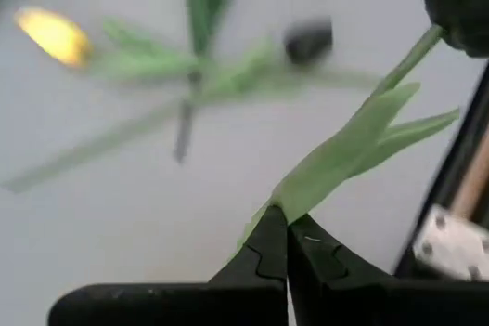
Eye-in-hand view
Question: Planning a pinch grasp on the dark tulip @ x=308, y=40: how wide is it in millimeters?
Answer: about 47 mm

